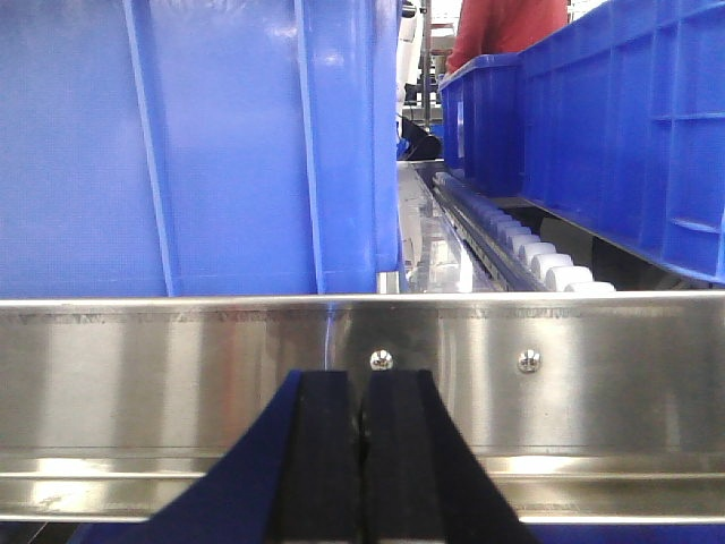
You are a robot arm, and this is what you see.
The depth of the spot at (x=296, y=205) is 9.8 in.
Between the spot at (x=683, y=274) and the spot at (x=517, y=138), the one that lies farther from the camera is the spot at (x=517, y=138).
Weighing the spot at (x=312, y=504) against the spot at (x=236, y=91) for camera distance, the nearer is the spot at (x=312, y=504).
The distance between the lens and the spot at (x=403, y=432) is 3.5 in.
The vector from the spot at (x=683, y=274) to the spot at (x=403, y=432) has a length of 10.1 in.
